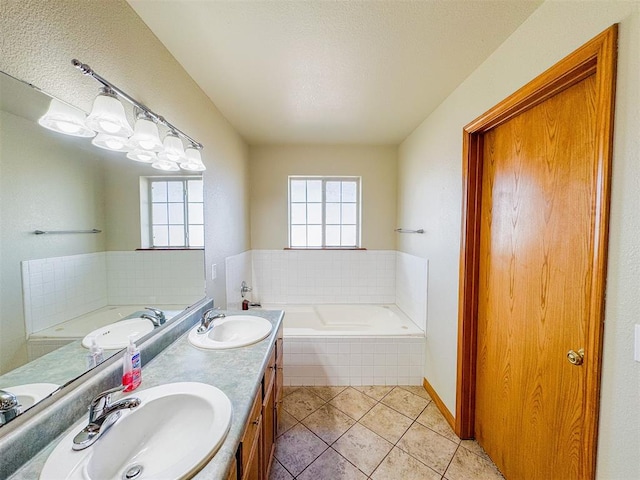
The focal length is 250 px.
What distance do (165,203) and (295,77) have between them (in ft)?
3.86

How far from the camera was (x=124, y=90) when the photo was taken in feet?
3.81

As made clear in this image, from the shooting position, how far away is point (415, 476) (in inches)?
59.6

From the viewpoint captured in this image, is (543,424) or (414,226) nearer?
(543,424)

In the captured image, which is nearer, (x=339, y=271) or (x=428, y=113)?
(x=428, y=113)

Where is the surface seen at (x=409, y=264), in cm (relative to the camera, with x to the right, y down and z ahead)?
(99, 27, 281)

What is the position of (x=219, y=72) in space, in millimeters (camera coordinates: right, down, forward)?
(-655, -1092, 1653)

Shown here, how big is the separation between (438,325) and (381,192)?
178 cm

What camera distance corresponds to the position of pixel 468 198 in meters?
1.72

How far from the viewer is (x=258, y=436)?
3.71 feet

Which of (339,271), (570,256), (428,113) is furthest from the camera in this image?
(339,271)

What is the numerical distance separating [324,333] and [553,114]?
2.17 meters

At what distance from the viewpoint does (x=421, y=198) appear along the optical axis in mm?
2516

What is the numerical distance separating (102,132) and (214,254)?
119cm

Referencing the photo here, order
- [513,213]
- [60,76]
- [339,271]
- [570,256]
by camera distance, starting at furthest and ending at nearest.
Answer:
[339,271], [513,213], [570,256], [60,76]

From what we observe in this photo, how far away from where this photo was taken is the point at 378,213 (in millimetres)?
3305

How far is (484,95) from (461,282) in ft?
3.97

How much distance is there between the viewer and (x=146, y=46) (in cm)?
129

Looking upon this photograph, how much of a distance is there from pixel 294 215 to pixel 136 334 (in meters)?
2.40

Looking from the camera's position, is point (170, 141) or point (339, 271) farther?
point (339, 271)

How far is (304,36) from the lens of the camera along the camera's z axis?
1.34 m

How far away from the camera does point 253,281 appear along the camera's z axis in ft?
10.7

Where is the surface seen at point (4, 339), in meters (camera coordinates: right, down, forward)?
(-0.92, 0.29, 0.74)
